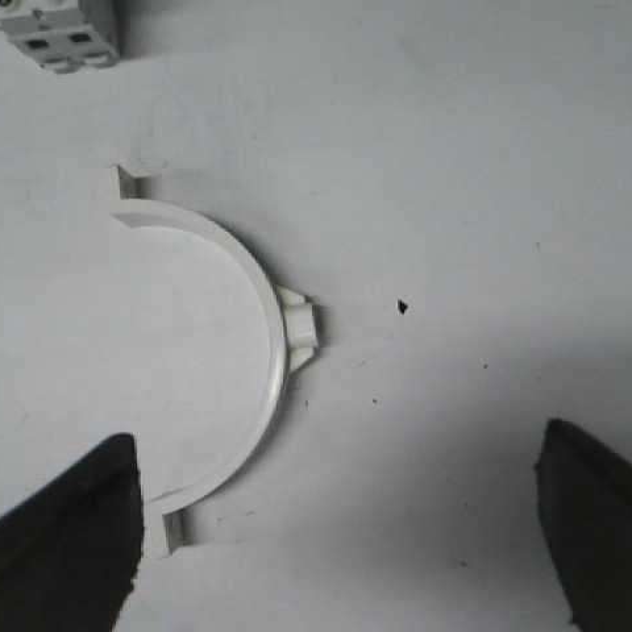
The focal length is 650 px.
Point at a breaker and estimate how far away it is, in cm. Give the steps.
Position in the image: (67, 36)
Edge pixels: (8, 36), (117, 36)
Size in pixels = 117 - 8 = 109 px
Real size ~ 4.4 cm
Depth = focal length * real size / size in pixels = 650 * 4.4 / 109 = 26.2 cm
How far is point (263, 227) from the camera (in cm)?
27.7
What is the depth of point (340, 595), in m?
0.26
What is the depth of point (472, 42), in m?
0.28
